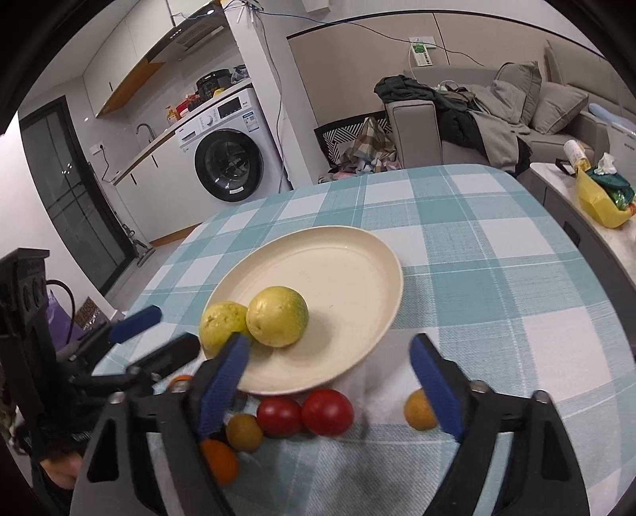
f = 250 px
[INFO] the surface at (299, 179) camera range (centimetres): 144.2
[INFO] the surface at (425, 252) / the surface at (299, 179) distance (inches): 53.4
